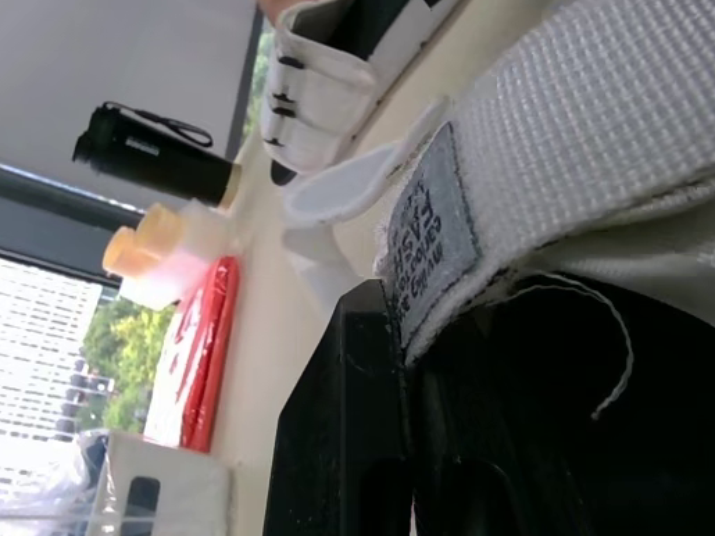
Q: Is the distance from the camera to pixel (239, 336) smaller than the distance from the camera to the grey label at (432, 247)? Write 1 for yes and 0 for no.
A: 0
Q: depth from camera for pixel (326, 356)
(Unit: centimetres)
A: 6.8 cm
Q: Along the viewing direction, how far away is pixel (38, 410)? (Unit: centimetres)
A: 106.5 cm
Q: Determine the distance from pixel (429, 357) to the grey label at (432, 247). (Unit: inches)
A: 0.5 in
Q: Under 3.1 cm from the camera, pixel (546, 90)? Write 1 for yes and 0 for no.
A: 0
